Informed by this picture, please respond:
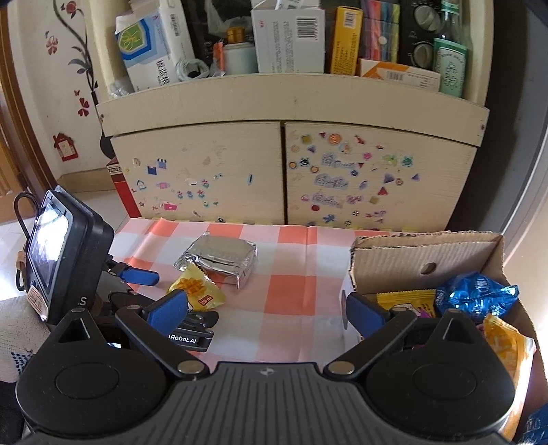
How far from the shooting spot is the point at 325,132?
0.912ft

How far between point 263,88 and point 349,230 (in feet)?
0.746

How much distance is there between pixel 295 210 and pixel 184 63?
0.258m

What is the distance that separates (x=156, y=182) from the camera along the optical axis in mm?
371

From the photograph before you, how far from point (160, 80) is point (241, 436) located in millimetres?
370

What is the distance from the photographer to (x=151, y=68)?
26.5 cm

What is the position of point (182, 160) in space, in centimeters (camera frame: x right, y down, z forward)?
(-11.8, -10.5, 33.6)

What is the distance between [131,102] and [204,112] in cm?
11.2

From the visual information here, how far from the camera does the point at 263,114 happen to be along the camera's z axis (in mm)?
275

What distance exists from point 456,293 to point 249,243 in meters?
0.239

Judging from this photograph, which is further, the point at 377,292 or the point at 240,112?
the point at 240,112

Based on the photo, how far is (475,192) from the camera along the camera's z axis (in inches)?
12.87

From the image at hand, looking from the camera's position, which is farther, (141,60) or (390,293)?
(141,60)

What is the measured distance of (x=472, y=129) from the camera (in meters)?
0.224

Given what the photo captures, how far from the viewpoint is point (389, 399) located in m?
0.042

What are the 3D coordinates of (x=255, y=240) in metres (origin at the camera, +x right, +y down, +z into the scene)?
(-0.014, 0.008, 0.357)

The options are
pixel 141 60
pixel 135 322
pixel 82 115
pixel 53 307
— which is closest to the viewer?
pixel 135 322

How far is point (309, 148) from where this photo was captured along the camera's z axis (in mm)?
296

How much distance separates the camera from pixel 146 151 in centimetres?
33.3

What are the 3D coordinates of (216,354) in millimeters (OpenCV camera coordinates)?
(-49, 119, 232)

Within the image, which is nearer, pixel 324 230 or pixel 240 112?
pixel 240 112

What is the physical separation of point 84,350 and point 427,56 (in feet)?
1.410

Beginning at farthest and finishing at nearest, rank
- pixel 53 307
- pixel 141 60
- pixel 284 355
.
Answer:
pixel 141 60, pixel 284 355, pixel 53 307
